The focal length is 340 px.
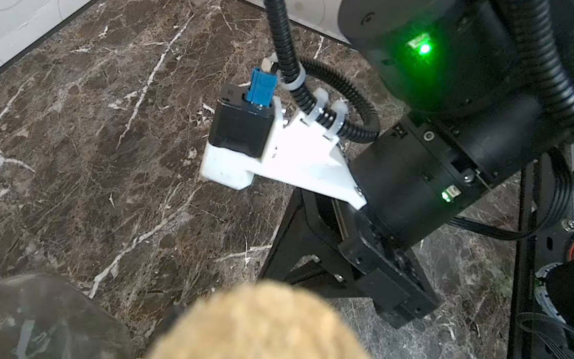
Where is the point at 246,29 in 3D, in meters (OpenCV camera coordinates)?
(-0.070, -0.242, 0.554)

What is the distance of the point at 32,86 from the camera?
432 millimetres

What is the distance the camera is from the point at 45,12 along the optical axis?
486 millimetres

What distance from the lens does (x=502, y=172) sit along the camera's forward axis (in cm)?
18.3

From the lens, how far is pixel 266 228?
16.00 inches

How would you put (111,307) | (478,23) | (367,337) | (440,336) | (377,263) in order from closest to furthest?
(440,336), (478,23), (377,263), (111,307), (367,337)

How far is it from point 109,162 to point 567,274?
1.670 feet

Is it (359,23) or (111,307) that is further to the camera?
(111,307)

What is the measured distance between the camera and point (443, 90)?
0.14 metres

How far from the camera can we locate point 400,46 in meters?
0.13

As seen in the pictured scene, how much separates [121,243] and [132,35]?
32.4cm

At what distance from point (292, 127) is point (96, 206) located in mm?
299

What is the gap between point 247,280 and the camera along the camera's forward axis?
0.38 meters

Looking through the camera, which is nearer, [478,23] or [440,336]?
[440,336]

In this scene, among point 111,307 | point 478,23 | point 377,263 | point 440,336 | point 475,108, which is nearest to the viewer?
point 440,336

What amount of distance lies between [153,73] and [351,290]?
40.7cm

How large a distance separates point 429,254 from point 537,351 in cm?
11.7

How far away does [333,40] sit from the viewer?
1.883ft

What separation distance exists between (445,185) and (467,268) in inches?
11.30

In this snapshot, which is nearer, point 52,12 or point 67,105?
point 67,105

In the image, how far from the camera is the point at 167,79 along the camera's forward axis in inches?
18.82

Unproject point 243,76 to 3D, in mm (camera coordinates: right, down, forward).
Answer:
(-68, -149, 506)

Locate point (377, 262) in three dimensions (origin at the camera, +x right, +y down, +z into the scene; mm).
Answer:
(42, 36, 179)
